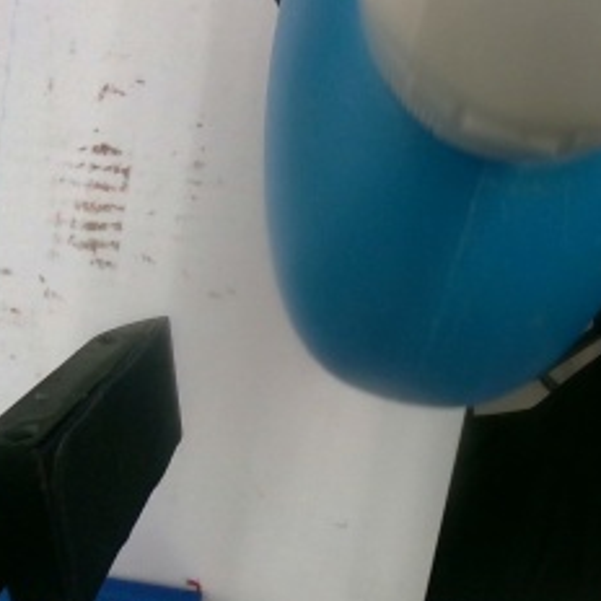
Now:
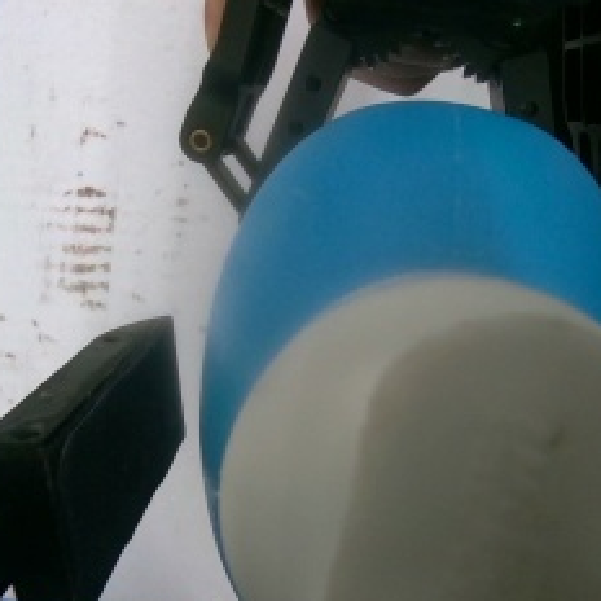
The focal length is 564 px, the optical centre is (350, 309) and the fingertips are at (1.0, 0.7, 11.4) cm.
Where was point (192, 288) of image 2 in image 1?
[204, 253]
